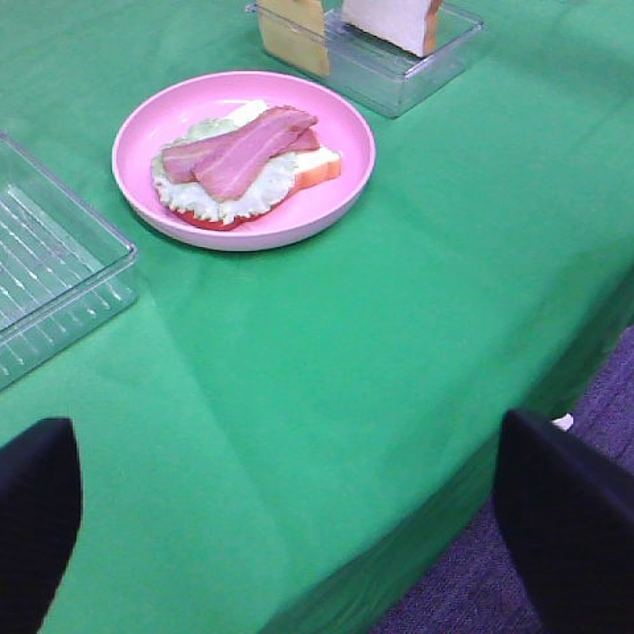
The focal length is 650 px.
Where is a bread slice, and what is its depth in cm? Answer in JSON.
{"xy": [407, 23], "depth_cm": 65.1}
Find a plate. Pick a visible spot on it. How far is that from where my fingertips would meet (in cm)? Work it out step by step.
Where the fingertips would meet: at (284, 459), depth ≈ 12.1 cm
Plate: at (165, 115), depth ≈ 57.1 cm
Forward = object depth - fingertip depth = 57.1 - 12.1 = 45.0 cm
Right of the fingertips ≈ -10.4 cm
Down from the fingertips ≈ -18.3 cm
Straight-line distance = √(forward² + right² + down²) = √(45.0² + (-10.4)² + (-18.3)²) = 49.7 cm
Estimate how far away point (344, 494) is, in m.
0.371
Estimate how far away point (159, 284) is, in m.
0.472
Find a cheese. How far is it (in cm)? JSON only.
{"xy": [285, 42], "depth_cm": 64.4}
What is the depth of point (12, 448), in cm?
10.2
